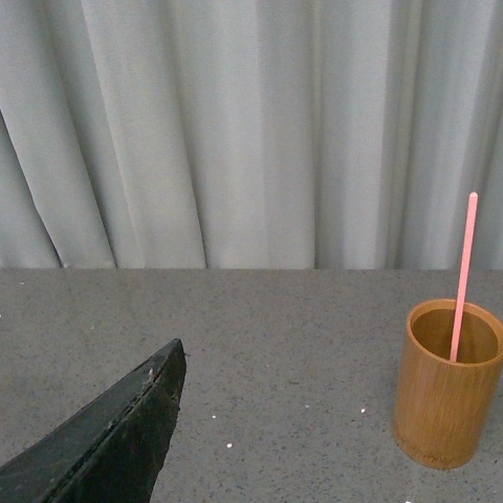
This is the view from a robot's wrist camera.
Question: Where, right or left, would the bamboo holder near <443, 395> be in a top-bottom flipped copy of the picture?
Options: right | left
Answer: right

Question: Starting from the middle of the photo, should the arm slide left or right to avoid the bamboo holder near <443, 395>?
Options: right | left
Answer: left

